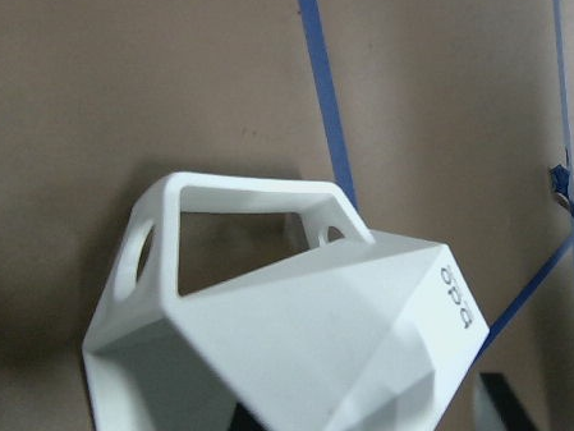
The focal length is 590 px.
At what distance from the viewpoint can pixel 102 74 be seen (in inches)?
6.23

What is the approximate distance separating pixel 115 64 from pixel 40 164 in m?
0.033

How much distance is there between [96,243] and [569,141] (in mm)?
344

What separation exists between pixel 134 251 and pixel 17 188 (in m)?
0.032

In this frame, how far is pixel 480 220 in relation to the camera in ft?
1.024

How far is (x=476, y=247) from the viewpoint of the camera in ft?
1.024

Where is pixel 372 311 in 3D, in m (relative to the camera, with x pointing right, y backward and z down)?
(0.022, -0.154, 0.025)

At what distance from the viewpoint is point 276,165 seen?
0.205 meters

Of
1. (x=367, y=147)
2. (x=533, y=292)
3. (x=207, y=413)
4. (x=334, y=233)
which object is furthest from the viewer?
(x=533, y=292)

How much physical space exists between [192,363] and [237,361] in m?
0.026

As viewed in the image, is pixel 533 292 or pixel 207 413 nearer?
pixel 207 413

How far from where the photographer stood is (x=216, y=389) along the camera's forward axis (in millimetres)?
140

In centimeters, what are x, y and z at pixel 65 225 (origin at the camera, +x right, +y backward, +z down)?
(-5.6, -15.6, 0.2)

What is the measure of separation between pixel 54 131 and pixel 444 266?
0.389ft

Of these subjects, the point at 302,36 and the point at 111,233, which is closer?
the point at 111,233

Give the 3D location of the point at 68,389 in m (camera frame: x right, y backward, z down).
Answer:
(-0.056, -0.161, 0.045)

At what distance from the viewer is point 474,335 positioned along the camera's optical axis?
0.183 m

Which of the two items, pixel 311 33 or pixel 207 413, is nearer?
pixel 207 413

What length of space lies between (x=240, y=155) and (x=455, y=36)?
0.479 feet

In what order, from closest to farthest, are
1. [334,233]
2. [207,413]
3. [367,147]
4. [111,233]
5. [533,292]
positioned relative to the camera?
[207,413], [111,233], [334,233], [367,147], [533,292]

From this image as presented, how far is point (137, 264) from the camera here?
6.35 inches

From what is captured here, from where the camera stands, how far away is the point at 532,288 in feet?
1.209

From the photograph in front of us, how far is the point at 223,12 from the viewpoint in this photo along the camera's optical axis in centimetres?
18.3
